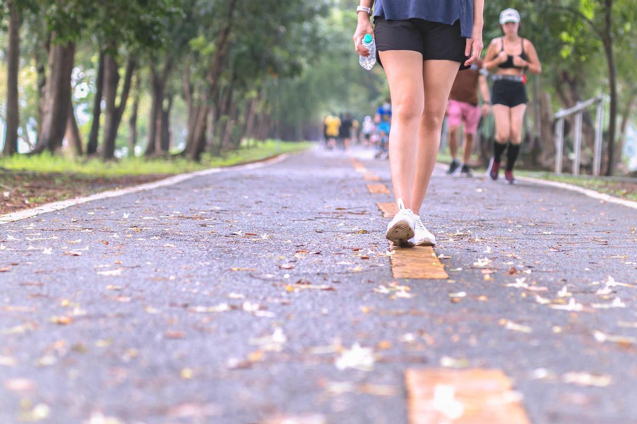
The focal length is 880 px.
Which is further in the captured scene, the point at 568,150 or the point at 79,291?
the point at 568,150

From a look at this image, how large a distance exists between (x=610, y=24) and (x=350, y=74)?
45.9 m

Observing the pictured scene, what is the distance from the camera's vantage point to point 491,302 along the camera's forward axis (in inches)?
130

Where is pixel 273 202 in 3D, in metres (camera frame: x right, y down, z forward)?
(-0.40, -0.08, 7.92)

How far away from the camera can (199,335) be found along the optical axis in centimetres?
277

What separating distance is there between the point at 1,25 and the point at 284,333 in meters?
14.5

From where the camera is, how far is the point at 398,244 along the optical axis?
477 centimetres

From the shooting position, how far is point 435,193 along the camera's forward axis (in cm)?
934

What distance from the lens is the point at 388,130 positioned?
27422 mm

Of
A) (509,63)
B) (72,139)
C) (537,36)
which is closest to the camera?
(509,63)

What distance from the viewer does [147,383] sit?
229cm

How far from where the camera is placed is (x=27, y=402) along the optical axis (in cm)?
212

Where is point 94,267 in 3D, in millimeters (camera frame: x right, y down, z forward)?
(-1022, 253, 4008)

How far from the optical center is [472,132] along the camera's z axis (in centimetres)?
1280

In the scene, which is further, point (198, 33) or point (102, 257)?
point (198, 33)

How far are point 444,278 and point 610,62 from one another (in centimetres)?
1435

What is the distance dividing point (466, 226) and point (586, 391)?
12.9 ft

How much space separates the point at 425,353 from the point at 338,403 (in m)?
0.50

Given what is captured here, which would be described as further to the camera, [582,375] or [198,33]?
[198,33]

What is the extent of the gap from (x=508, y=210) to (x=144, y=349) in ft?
17.2

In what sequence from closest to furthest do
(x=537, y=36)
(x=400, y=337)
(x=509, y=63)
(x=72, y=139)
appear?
(x=400, y=337) → (x=509, y=63) → (x=537, y=36) → (x=72, y=139)

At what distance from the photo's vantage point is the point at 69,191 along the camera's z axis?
9.41 meters

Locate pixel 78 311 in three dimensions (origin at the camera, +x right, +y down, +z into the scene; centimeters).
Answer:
(-84, 35, 306)
